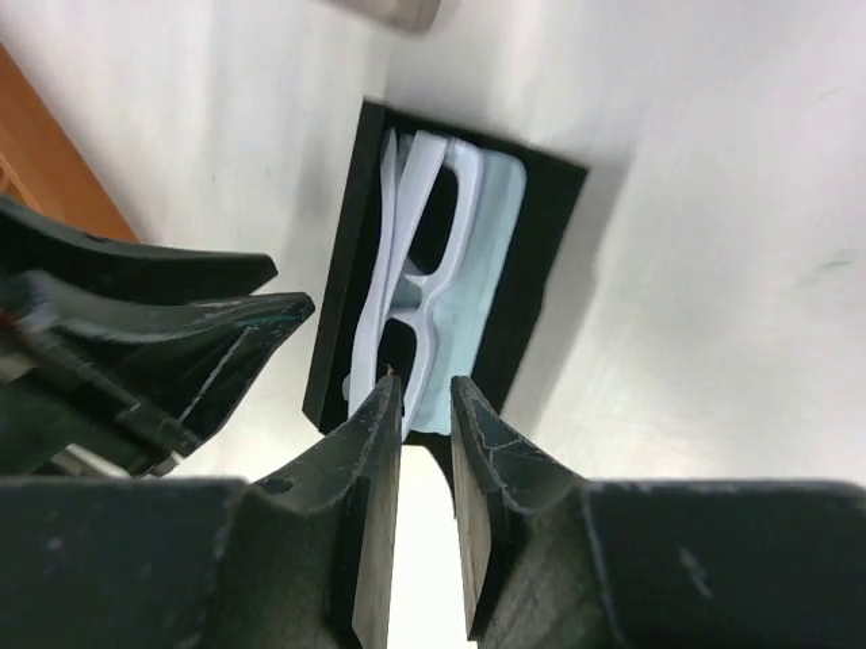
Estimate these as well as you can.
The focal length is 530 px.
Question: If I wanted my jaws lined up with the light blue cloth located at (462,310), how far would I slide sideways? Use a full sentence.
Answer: In the left-right direction, the light blue cloth located at (462,310) is displaced from the claw by 0.016 metres to the right.

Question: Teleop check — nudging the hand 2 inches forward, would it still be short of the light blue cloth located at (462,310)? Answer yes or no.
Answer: Yes.

